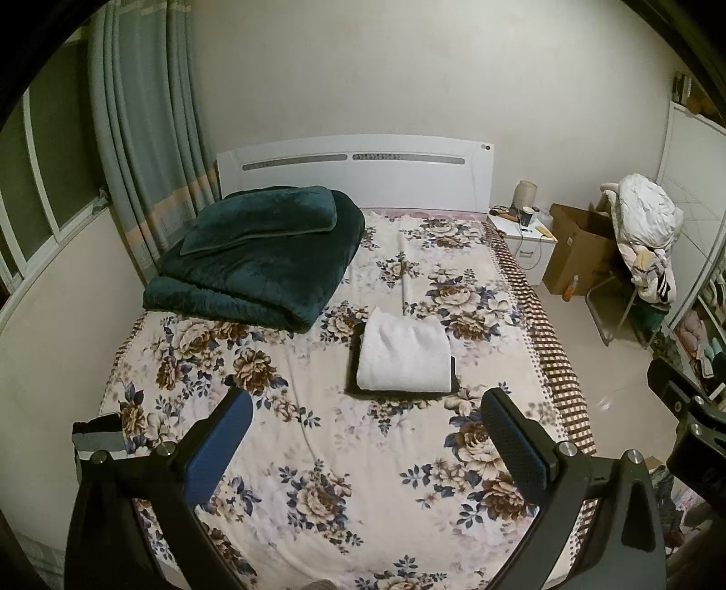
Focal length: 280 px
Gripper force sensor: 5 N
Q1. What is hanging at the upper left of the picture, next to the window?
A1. A long curtain

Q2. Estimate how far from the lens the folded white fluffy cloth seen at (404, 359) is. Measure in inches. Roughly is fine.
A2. about 28in

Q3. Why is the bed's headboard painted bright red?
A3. The headboard isn't red; it is white.

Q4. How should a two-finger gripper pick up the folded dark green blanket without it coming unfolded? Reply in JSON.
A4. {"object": "folded dark green blanket", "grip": "pinch several layers together along a folded edge", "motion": "lift slowly and keep it level", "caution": "avoid pulling on just the top layer"}

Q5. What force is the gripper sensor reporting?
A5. 5 N

